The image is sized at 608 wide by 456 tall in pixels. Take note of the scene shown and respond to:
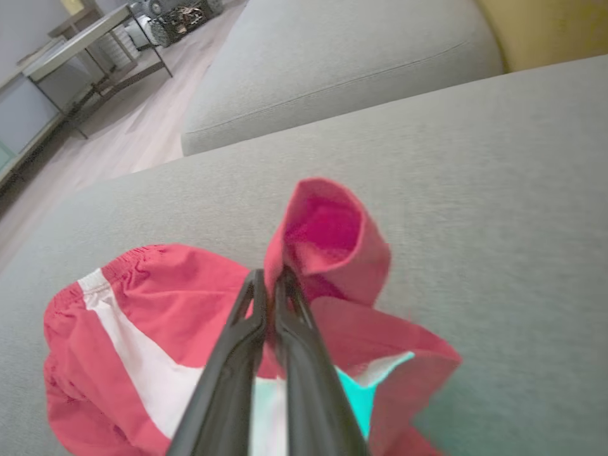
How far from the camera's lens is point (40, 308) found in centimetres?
32.0

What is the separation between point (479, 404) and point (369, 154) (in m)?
0.209

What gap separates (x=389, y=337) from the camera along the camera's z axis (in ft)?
0.425

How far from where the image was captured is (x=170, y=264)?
0.773 feet

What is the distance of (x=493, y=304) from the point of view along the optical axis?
0.175 meters

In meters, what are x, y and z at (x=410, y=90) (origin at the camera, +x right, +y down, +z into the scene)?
(0.152, -0.197, 0.486)

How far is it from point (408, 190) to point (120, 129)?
6.881ft

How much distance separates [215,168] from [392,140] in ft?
0.697

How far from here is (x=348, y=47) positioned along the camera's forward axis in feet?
1.713

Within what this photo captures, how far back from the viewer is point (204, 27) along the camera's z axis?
272.8 cm

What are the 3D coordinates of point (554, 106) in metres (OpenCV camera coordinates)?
(0.192, -0.093, 0.264)

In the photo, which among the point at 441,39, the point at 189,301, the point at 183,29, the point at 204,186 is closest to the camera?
the point at 189,301

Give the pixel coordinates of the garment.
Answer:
[330,240]

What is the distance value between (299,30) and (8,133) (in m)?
2.202

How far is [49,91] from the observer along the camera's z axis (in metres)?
2.040

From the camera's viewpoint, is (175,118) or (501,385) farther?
(175,118)

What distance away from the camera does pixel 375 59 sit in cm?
49.3

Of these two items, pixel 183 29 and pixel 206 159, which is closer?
pixel 206 159
